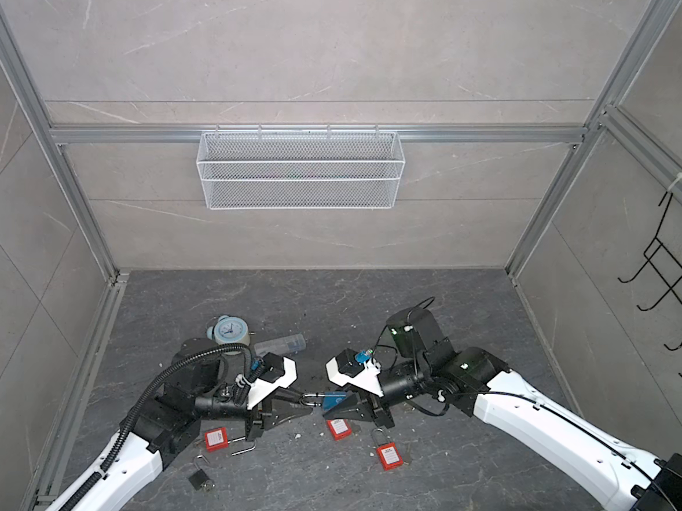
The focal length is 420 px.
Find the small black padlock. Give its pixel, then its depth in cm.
(200, 480), 85.2 cm
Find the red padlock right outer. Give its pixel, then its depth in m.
(390, 457), 0.871 m
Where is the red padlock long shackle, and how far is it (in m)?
(215, 440), 0.892 m
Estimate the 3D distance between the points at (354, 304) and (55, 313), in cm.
74.7
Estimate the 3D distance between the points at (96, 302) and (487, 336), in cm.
108.7
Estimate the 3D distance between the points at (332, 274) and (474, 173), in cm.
45.1
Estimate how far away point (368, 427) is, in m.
0.932
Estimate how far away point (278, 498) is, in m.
0.837
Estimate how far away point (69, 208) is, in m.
1.061
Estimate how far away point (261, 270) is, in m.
1.236
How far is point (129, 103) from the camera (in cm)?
90.2
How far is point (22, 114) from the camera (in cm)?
87.4
